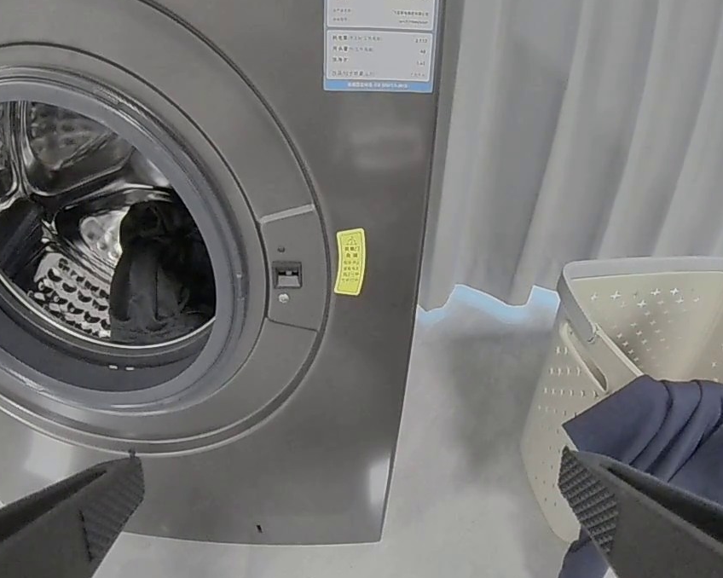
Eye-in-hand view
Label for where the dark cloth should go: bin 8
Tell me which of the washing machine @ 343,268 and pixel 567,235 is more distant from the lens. Pixel 567,235, it's more distant.
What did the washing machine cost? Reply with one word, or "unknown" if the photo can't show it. Unknown
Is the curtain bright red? No, it's pale grey.
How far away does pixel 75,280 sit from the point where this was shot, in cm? Looks like 60.6 centimetres.
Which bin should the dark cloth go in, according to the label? Bin 8
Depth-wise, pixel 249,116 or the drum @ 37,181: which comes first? Pixel 249,116 is closest.
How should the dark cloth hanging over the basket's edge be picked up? Pinch a fold and lift gently.
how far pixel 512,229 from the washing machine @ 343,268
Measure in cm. It comes to 74.9 centimetres.
